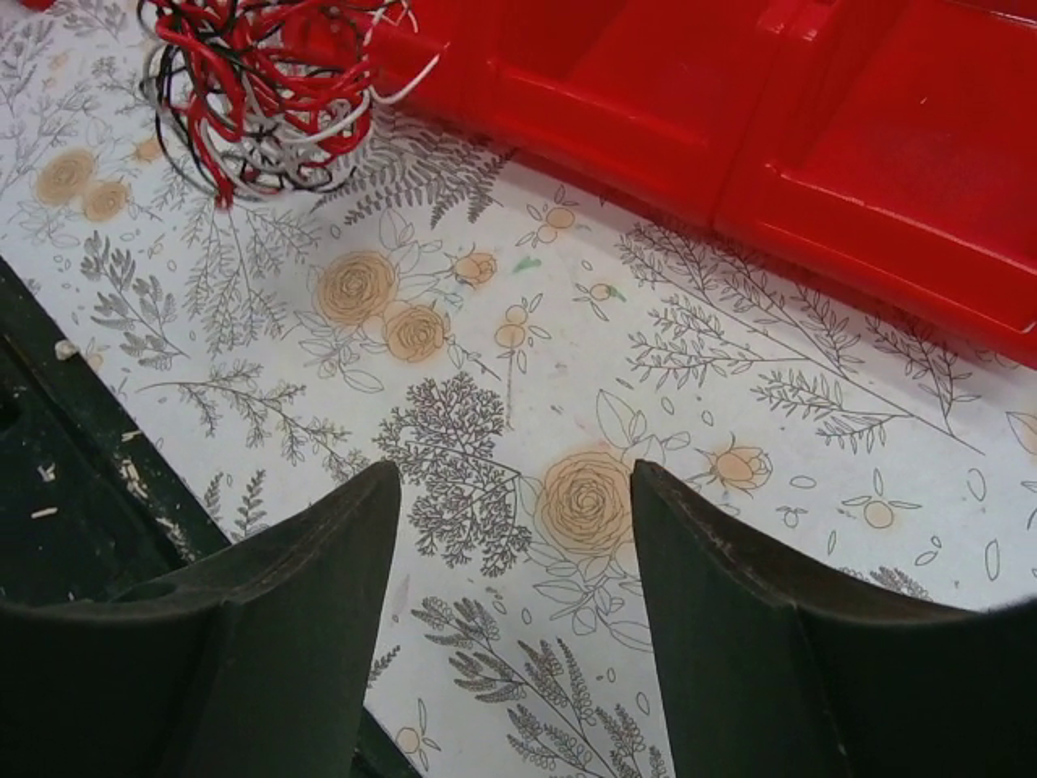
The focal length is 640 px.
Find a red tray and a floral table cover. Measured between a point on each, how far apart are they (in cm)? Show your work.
Red tray: pixel (851, 136), depth ≈ 26.7 cm
Floral table cover: pixel (465, 320), depth ≈ 27.5 cm
Difference across the image ≈ 18.1 cm
Depth difference = 27.5 - 26.7 = 0.8 cm
Total distance = sqrt(difference across the image^2 + depth difference^2) = sqrt(18.1^2 + 0.8^2) = 18.1 cm
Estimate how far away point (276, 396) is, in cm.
28.0
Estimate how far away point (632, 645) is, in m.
0.215
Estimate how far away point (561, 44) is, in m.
0.294
